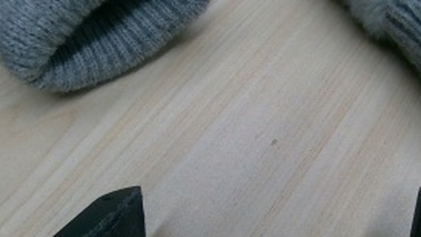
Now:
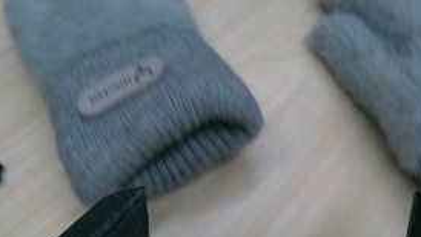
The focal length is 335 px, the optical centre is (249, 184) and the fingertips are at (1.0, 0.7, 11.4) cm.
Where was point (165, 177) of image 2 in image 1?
[110, 54]
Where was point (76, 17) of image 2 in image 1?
out of view
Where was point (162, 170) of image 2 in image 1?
[105, 43]
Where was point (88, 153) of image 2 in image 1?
[8, 4]
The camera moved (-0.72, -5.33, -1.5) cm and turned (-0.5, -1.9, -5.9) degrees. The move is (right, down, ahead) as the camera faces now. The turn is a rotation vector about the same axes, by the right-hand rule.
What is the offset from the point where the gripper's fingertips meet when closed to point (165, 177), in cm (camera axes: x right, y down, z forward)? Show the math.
In image 1: (110, 54)
Lens distortion: small
With the camera's turn undone = (110, 54) rotated by (0.5, 1.9, 5.9) degrees = (136, 39)
Parallax in y = 39 - 177 = -138 px
Pixels from centre = 39 - 184 = -145 px
Depth = (focal length * move down - pixels from centre * move ahead) / parallax = (335 * (-5.33) - (-145) * (-1.5)) / (-138) = (-1785.55 - 217.5) / (-138) = -2003.05 / (-138) = 14.5 cm
Right of the camera = (x - centre x) * depth / focal length = (165 - 249) * 14.5 / 335 = -3.6 cm
Down from the camera = (y - centre y) * depth / focal length = (177 - 184) * 14.5 / 335 = -0.3 cm
Offset = (right, down, depth) - fingertips = (-3.6, -0.3, 14.5) - (1.0, 0.7, 11.4) = (-4.6, -1.0, 3.1) cm
If I closed now, would that point be between the fingertips? no
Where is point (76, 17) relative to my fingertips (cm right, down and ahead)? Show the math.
In image 1: out of view, so can't triangulate
Estimated depth ~ 17.6 cm
Right of the camera ~ -9.2 cm
Down from the camera ~ -8.9 cm
Offset = (right, down, depth) - fingertips = (-9.2, -8.9, 17.6) - (1.0, 0.7, 11.4) = (-10.2, -9.6, 6.2) cm
If I closed now, would that point be between the fingertips? no
